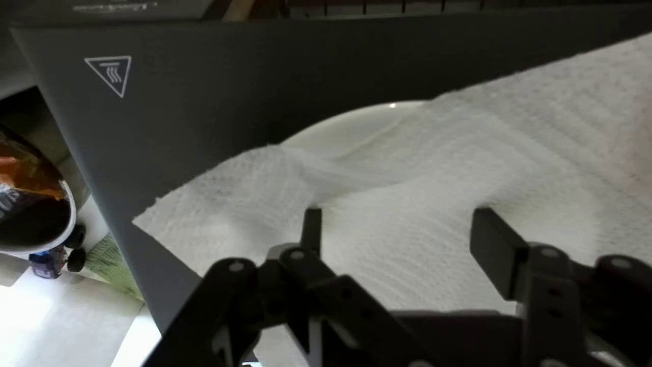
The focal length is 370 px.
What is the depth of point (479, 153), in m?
0.14
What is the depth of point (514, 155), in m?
0.14
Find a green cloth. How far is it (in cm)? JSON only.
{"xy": [105, 260], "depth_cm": 47.1}
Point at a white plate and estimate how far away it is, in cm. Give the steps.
Pixel: (333, 134)
Edges: (347, 112), (360, 140)
Span in the image = sqrt((360 - 347)**2 + (140 - 112)**2) = 31 px
Real span ~ 1.2 cm
Distance = focal length * real span / span in the image = 370 * 1.2 / 31 = 14.3 cm
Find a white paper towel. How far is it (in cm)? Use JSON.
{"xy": [528, 144], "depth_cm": 14.0}
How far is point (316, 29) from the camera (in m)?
0.12
